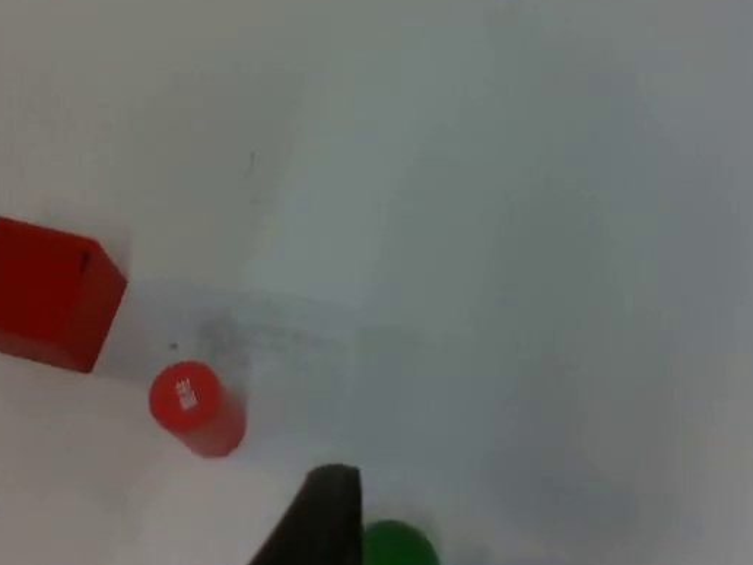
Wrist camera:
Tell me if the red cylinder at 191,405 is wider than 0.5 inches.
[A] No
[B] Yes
[B] Yes
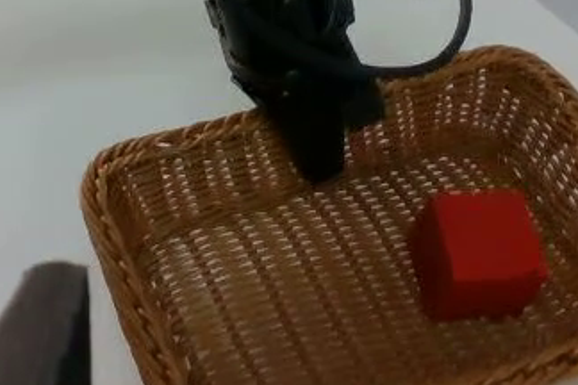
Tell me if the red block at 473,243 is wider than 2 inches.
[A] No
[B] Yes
[B] Yes
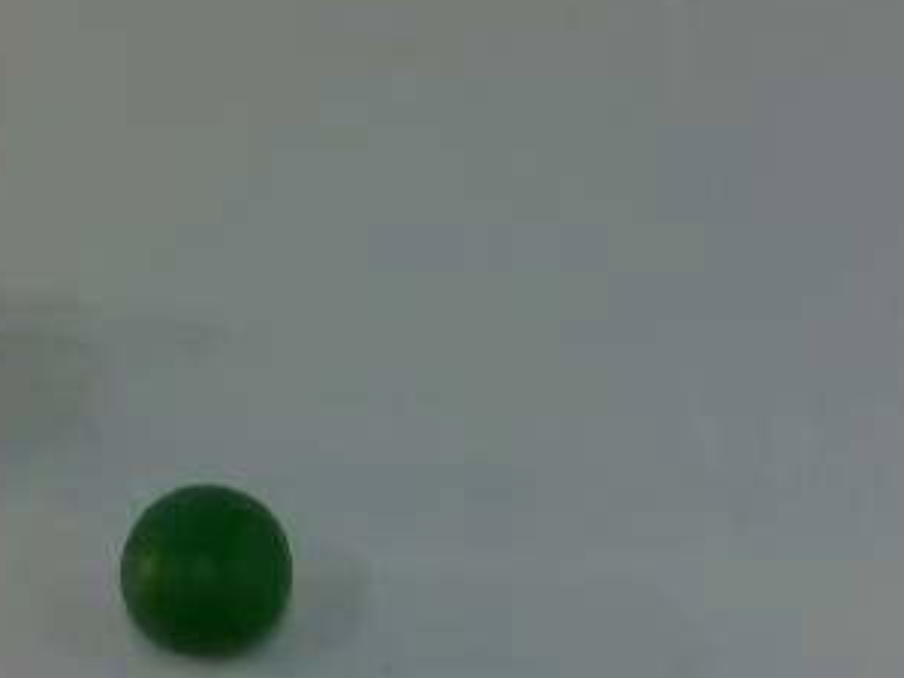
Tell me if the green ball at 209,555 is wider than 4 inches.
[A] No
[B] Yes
[A] No
